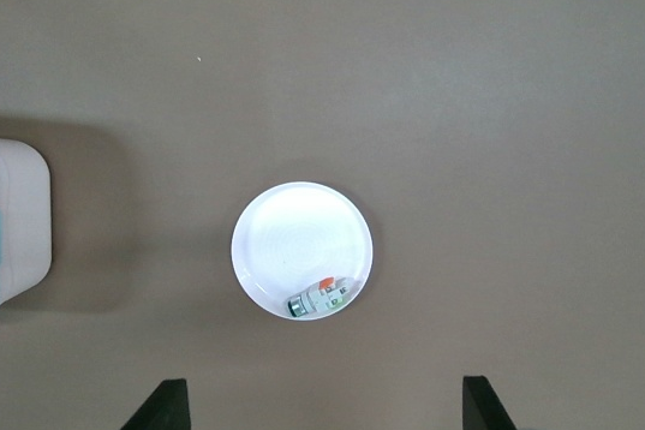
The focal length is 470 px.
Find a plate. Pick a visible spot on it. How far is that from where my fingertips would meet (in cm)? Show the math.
Where the fingertips would meet: pixel (326, 386), depth ≈ 16.4 cm
Plate: pixel (302, 233), depth ≈ 61.9 cm
Ahead = object depth - fingertip depth = 61.9 - 16.4 = 45.5 cm
Right of the fingertips ≈ -6.2 cm
Down from the fingertips ≈ -3.8 cm
Total distance = √(ahead² + right² + down²) = √(45.5² + (-6.2)² + (-3.8)²) = 46.1 cm
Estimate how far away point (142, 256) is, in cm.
62.9
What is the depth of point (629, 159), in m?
0.607
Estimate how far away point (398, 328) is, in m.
0.640
